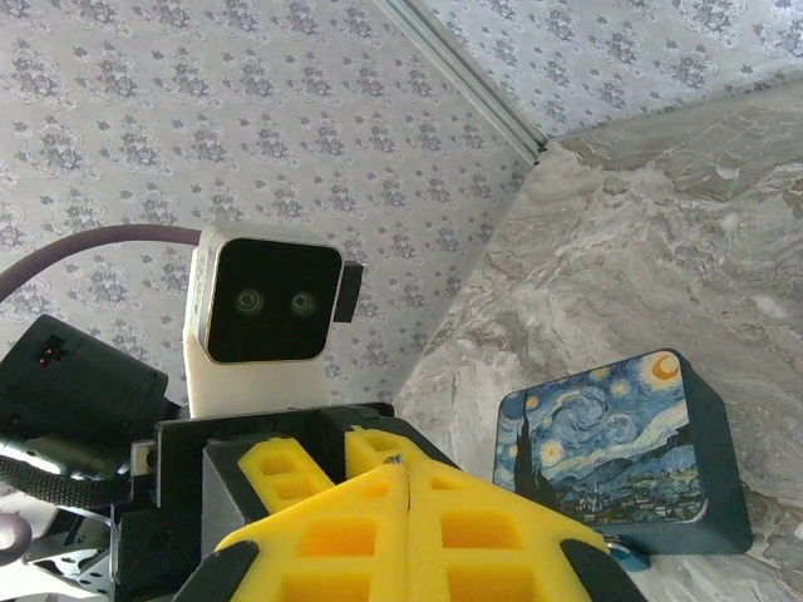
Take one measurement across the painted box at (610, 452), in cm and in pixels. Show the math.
Real size ≈ 13.1 cm
Edges: (594, 370), (629, 543)
Size in the image = sqrt((629 - 594)^2 + (543 - 370)^2) = 177 px
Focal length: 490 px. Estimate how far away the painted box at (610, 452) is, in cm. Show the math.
Depth = focal length * real size / size in the image = 490 * 13.1 / 177 = 36.3 cm
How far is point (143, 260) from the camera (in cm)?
65.5
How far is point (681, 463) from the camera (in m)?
0.320
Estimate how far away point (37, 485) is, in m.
0.213
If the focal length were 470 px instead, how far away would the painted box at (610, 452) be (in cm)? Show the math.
Depth = focal length * real size / size in the image = 470 * 13.1 / 177 = 34.8 cm
